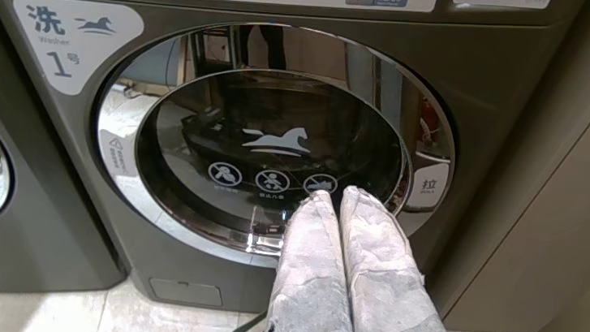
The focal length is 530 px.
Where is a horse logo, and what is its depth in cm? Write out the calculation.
Position in the image: (286, 144)
Edges: (247, 142), (299, 142)
Apparent span = 299 - 247 = 52 px
True span: about 7.5 cm
Depth = focal length * true span / apparent span = 530 * 7.5 / 52 = 76.4 cm
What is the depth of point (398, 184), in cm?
78.9
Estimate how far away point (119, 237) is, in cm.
102.2
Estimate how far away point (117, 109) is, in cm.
70.6
